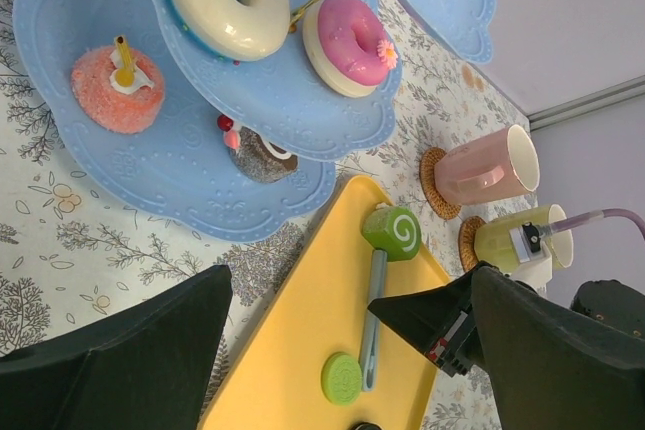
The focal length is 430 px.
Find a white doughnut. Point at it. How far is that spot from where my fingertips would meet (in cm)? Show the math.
Where the fingertips would meet: at (351, 274), depth ≈ 14.9 cm
White doughnut: at (239, 25), depth ≈ 21.3 cm
Forward = object depth - fingertip depth = 21.3 - 14.9 = 6.4 cm
Right of the fingertips ≈ -5.7 cm
Down from the fingertips ≈ -11.6 cm
Total distance = √(forward² + right² + down²) = √(6.4² + (-5.7)² + (-11.6)²) = 14.4 cm
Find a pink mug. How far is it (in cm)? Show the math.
Location: (487, 170)
Opposite edges: (437, 187), (536, 154)
Span in pixels = √((536 - 437)² + (187 - 154)²) = 104 px
True span ≈ 12.5 cm
Depth = focal length × true span / span in pixels = 430 × 12.5 / 104 = 51.7 cm
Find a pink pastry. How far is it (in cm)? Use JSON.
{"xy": [121, 109], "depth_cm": 26.8}
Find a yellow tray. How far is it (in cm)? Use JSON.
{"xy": [272, 417], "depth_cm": 33.5}
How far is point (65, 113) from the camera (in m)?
0.258
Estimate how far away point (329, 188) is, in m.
0.401
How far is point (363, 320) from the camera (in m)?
0.428
